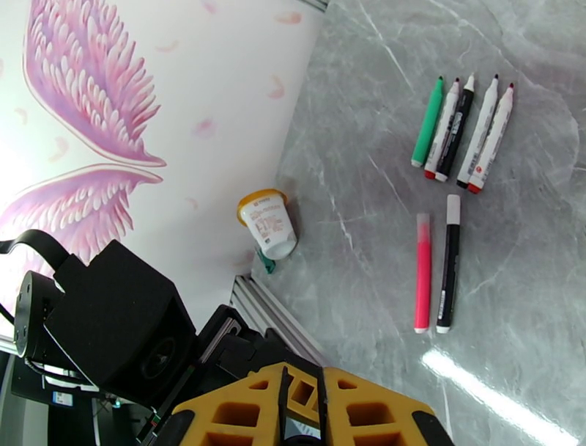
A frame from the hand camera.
Using depth, how far is the pink pen at pixel 423,271 from the white-capped black pen at pixel 448,263? Reply in plain English.
3.4 centimeters
Please work out how wide the yellow-lidded yoghurt cup at pixel 267,224 is. Reply in plain English.
About 7.5 centimeters.
Range to the pink pen at pixel 423,271? Reply in plain English.
31.6 centimeters.
Guess how far the white-capped black pen at pixel 448,263 is from the lens. Reply in plain English.
Looks like 28.9 centimeters.
What does the yellow-lidded yoghurt cup at pixel 267,224 measure lengthwise? Reply in plain English.
Probably 12.9 centimeters.
